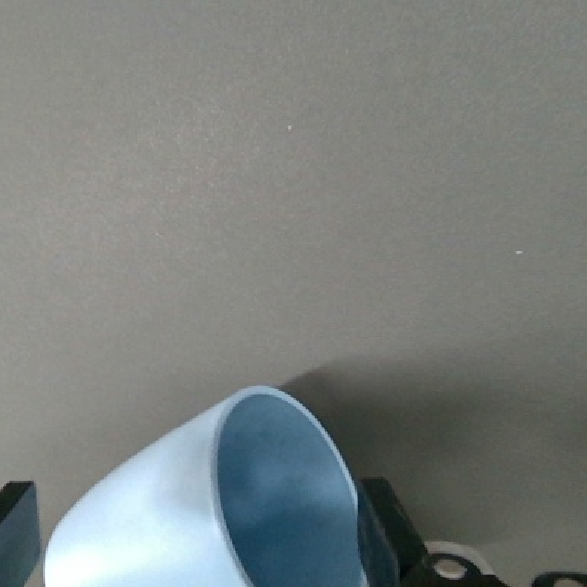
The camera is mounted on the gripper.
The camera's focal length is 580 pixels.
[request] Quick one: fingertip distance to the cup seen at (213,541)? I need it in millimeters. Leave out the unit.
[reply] 15
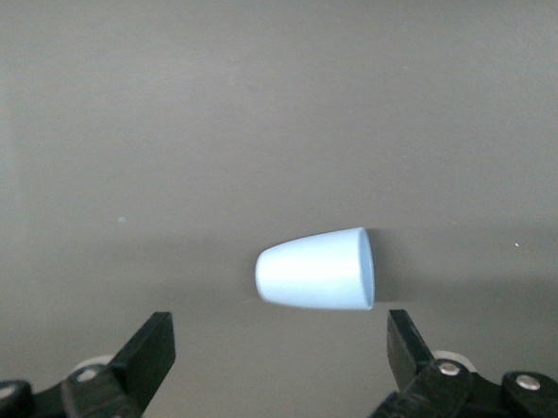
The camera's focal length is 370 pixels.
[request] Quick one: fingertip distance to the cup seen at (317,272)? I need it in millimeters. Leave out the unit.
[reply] 171
